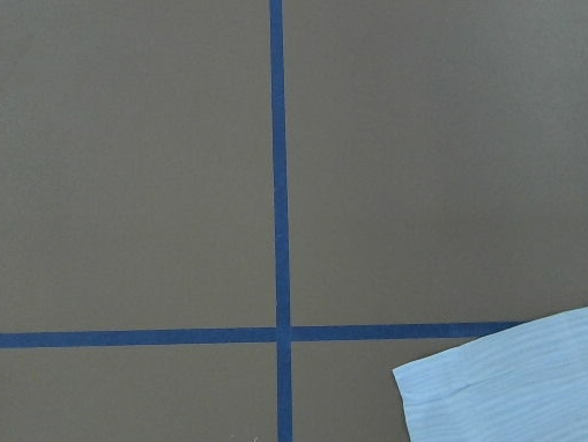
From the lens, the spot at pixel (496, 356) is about 0.37 m away.
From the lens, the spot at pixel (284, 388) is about 0.36 m away.
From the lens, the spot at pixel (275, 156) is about 0.40 m away.
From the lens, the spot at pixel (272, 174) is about 0.39 m away.
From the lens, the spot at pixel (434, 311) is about 0.38 m away.
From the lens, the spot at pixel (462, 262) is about 0.38 m away.
